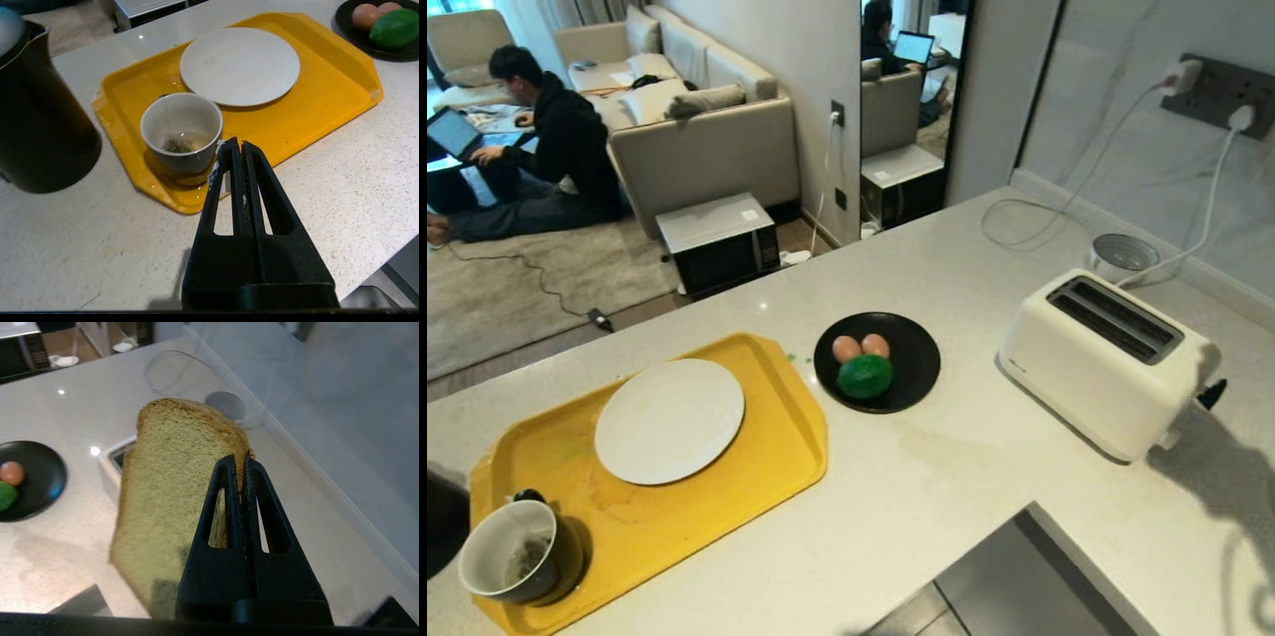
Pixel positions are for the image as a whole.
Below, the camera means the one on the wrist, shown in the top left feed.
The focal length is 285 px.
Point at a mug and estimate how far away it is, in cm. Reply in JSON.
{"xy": [182, 130], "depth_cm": 36.6}
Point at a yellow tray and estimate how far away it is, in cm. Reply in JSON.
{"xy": [326, 87], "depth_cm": 47.5}
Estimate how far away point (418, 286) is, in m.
0.857
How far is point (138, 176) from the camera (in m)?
0.355
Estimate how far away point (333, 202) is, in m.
0.361
